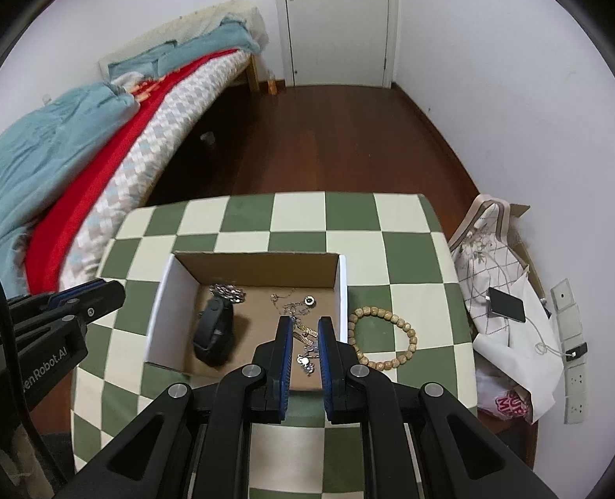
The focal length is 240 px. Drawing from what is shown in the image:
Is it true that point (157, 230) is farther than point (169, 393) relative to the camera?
Yes

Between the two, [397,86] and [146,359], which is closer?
[146,359]

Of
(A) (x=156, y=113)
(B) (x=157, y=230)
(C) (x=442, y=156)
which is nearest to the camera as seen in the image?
(B) (x=157, y=230)

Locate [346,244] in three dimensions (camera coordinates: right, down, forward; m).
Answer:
(0.050, -0.007, 0.314)

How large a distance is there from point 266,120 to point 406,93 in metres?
1.140

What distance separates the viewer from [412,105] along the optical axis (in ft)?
4.806

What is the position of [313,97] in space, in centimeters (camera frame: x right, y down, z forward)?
(4.9, -118.3, 161.0)

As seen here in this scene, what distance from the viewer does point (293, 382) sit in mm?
222

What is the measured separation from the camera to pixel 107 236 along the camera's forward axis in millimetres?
376

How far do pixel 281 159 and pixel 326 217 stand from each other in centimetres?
91.3

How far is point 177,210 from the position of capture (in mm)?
370

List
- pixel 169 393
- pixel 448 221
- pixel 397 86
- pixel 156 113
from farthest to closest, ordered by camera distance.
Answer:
pixel 397 86, pixel 448 221, pixel 156 113, pixel 169 393

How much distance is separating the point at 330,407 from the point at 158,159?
2.274 feet

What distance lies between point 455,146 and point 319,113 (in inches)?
34.74

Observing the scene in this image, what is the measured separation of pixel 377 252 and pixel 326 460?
0.256 metres

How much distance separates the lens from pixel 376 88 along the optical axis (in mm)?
1748

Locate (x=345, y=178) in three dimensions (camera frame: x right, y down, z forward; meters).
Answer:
(0.171, -0.322, 1.048)

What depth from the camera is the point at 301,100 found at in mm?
1574

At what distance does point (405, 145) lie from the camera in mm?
1205

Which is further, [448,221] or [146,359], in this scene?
[448,221]

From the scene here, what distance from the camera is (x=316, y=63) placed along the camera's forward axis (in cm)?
160.3

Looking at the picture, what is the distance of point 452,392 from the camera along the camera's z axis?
200 millimetres

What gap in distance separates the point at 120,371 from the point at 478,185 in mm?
1323
